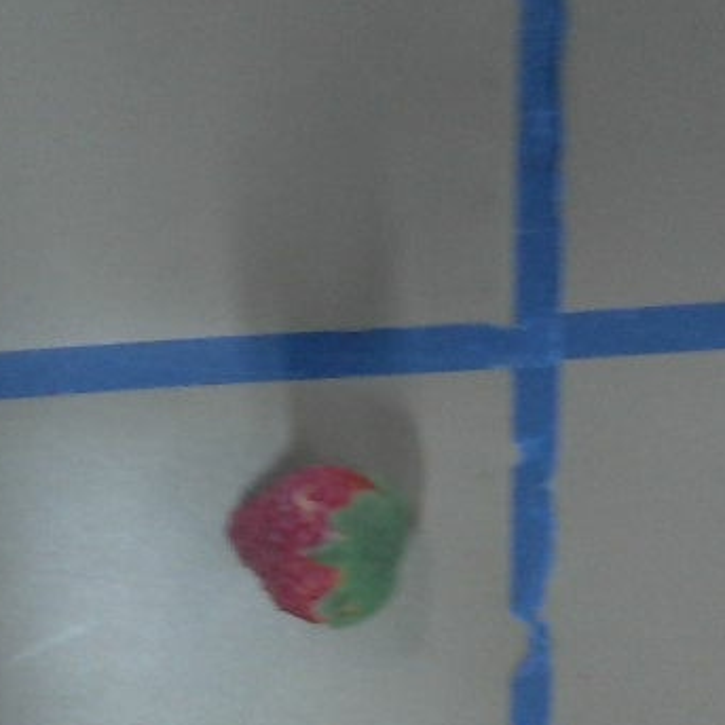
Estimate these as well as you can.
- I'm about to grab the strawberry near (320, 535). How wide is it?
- roughly 1.2 inches
